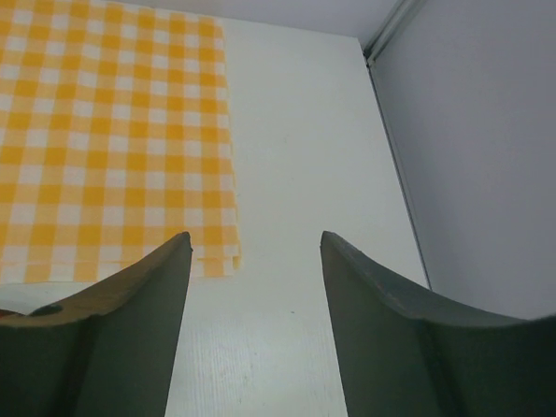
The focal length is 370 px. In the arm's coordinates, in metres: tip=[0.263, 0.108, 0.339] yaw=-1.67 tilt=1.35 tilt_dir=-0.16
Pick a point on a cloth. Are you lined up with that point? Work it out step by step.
Cloth: at (95, 150)
Spot straight below the gripper: (187, 329)
Offset right in the image ~ -0.142 m
Offset up in the image ~ 0.221 m
Image right, in the arm's axes = (cos(yaw), sin(yaw)) = (cos(-1.67), sin(-1.67)) = (-0.099, -0.995)
Image up, in the arm's axes = (-sin(yaw), cos(yaw)) = (0.995, -0.099)
Move = offset right * image right + offset up * image up = -0.142 * (-0.099, -0.995) + 0.221 * (0.995, -0.099) = (0.234, 0.119) m
Target = tip + move = (0.263, 0.108) + (0.234, 0.119) = (0.497, 0.227) m
Length of the move = sqrt(0.234**2 + 0.119**2) = 0.263 m
Lined up (within 0.02 m)? 0.263 >= 0.02, so no
